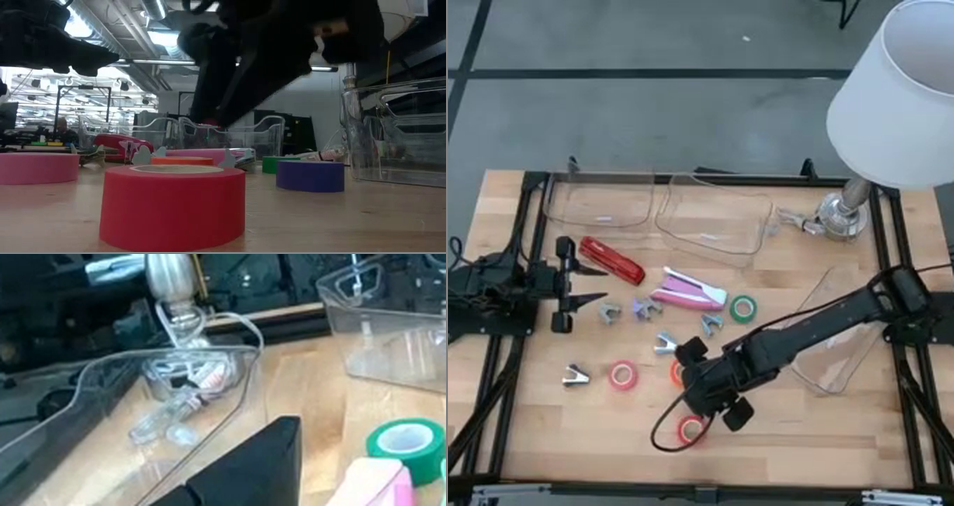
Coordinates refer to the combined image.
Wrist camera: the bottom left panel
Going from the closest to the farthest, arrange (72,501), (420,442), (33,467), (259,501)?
(259,501) < (420,442) < (72,501) < (33,467)

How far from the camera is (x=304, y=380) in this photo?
63.7 cm

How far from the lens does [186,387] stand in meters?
0.65

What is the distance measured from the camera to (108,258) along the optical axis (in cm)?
242.4

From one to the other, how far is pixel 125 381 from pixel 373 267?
0.34 m

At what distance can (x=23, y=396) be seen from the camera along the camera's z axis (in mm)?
3660

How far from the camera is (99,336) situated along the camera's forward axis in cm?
323.9

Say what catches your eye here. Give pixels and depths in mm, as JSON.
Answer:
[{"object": "green roll", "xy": [404, 444], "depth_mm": 412}]

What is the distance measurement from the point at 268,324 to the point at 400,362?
0.992 feet

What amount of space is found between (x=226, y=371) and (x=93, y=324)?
8.649 feet

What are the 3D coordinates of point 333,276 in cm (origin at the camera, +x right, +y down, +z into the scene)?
(12.9, -12.1, 63.8)

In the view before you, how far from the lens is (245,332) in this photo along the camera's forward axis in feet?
2.59

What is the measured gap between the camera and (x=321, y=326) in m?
0.78

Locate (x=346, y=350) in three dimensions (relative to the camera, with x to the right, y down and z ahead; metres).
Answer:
(0.134, -0.032, 0.597)

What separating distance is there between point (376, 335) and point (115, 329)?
2.60 meters

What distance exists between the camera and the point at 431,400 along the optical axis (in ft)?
1.67

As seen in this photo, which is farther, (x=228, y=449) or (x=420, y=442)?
(x=228, y=449)

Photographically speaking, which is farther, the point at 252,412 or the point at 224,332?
the point at 224,332
